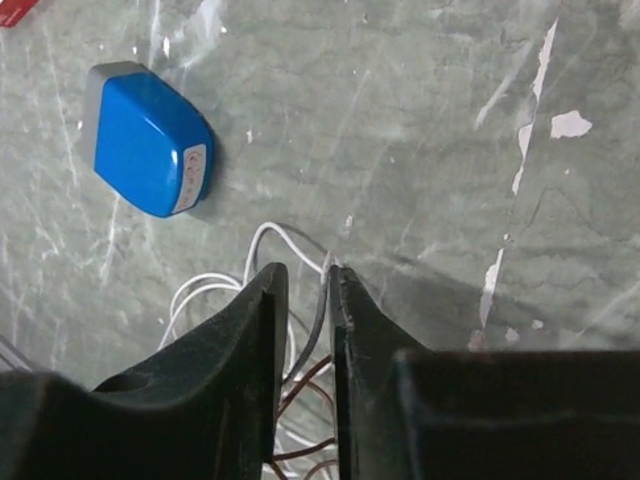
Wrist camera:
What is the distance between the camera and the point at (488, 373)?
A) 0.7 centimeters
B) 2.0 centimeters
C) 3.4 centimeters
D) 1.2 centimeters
C
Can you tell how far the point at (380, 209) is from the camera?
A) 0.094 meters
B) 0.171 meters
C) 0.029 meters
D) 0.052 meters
B
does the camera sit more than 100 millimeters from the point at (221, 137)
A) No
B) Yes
B
